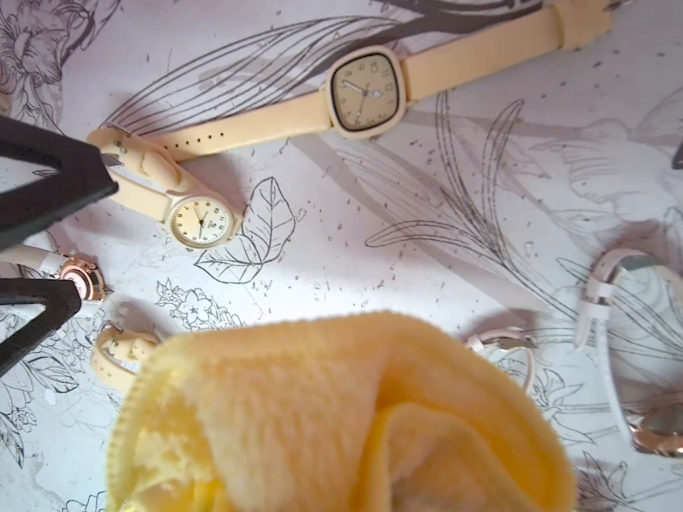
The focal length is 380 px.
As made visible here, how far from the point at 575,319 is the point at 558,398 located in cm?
3.7

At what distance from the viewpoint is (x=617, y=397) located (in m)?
0.169

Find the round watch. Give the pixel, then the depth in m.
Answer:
(204, 221), 0.192 m

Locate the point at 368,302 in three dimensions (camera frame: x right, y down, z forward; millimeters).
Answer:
(12, 22, 197)

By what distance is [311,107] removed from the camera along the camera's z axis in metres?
0.180

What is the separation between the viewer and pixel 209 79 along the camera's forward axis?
187mm

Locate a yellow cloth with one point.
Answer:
(324, 443)

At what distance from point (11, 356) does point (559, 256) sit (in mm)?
244

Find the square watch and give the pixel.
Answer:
(365,93)

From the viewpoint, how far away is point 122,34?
0.622 ft

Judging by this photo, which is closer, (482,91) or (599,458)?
(482,91)

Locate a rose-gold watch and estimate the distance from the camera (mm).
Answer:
(672, 425), 168 mm

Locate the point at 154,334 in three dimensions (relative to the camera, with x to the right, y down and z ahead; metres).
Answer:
(-0.116, 0.045, 0.224)

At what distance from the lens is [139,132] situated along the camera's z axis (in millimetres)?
199

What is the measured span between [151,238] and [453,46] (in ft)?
0.578

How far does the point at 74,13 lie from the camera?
0.629 ft

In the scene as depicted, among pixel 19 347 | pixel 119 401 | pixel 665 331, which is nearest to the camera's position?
pixel 19 347

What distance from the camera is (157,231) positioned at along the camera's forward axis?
0.686 feet

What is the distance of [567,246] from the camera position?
177mm

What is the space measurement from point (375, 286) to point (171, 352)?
0.144 meters

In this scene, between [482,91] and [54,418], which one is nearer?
[482,91]
